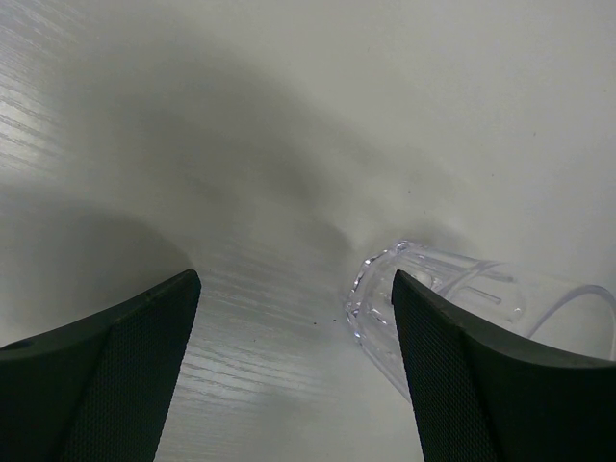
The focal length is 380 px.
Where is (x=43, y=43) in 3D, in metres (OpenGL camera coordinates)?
(-0.076, 0.055, -0.108)

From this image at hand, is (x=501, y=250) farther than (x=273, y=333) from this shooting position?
Yes

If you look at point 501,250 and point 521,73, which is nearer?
point 521,73

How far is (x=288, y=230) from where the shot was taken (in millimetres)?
163

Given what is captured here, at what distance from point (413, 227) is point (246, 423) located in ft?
0.419

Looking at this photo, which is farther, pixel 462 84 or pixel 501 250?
pixel 501 250

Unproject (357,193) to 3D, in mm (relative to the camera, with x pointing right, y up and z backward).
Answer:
(23, 19, -176)

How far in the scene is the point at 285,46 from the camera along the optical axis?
5.59 inches

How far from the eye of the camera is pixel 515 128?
218 mm

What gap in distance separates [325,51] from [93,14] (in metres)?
0.081

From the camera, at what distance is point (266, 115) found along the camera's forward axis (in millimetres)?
145

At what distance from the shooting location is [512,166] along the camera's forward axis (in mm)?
226

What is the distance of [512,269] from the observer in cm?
25.4

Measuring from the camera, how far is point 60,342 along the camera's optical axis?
3.02 inches

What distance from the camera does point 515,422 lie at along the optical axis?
0.060m

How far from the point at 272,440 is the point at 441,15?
8.69 inches

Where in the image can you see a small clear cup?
(462, 279)

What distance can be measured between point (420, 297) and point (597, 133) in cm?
24.4
